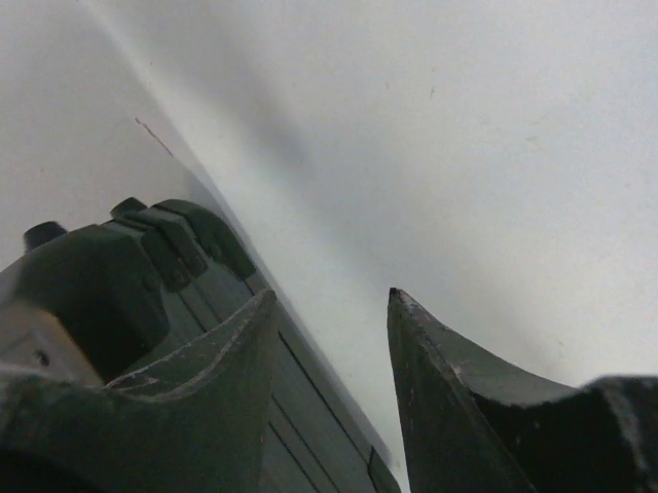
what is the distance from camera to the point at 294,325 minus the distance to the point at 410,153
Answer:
Approximately 4.1 cm
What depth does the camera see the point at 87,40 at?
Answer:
Approximately 21.3 cm
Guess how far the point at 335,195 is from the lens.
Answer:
Approximately 20.6 cm
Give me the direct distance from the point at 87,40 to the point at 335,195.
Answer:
Approximately 14.1 cm
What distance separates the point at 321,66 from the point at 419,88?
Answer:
Approximately 4.3 cm
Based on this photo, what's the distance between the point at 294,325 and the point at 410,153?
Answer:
Approximately 10.6 cm
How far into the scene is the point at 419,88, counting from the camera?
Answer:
Approximately 18.3 cm
